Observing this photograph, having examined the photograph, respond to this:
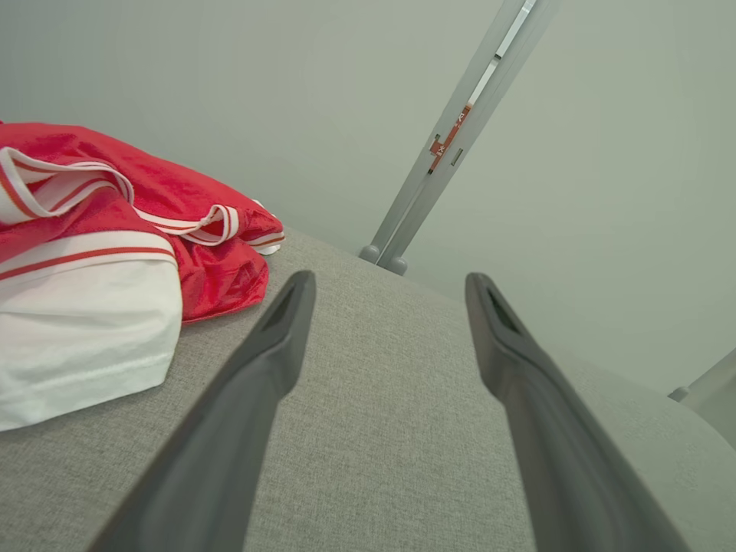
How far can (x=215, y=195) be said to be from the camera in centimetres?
29.0

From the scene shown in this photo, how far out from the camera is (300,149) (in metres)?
0.698

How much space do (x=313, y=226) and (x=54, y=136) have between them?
574 mm

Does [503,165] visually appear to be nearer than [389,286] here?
No

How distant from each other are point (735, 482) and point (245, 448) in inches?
26.89

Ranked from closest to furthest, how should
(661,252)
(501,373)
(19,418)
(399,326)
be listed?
(501,373) → (19,418) → (399,326) → (661,252)

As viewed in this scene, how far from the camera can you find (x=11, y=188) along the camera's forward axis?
0.538 feet

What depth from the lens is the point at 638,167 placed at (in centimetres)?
70.4

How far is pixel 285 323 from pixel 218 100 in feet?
2.282

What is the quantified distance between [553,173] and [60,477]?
798 millimetres

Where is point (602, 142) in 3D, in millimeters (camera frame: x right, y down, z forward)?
(445, -254, 680)

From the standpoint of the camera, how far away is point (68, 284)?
0.203m

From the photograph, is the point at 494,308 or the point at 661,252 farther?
the point at 661,252

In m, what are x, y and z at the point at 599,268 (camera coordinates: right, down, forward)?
(0.525, -0.017, 0.827)

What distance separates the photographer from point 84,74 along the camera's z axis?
62.2 cm

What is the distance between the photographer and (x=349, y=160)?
2.322ft

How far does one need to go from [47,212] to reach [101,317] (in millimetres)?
59

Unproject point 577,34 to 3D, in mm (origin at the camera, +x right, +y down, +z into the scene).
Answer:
(350, -404, 587)

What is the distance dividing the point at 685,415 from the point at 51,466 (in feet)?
2.534

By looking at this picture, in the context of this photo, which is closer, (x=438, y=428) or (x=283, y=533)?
(x=283, y=533)

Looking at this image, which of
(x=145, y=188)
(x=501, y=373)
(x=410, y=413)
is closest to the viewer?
(x=501, y=373)

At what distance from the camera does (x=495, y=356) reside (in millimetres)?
81

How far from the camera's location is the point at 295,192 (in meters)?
0.742
